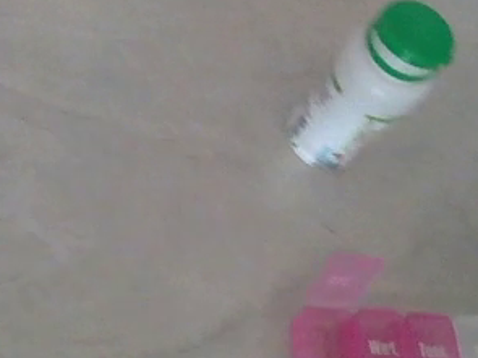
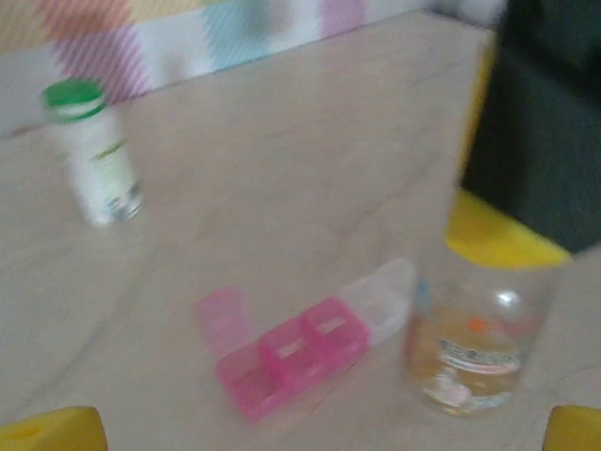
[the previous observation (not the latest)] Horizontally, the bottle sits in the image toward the right.
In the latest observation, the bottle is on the left.
